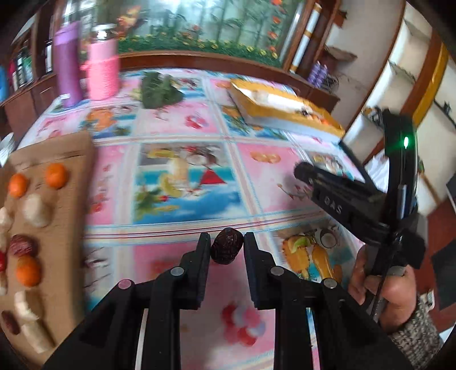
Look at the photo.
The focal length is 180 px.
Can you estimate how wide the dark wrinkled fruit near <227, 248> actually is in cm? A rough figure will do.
2 cm
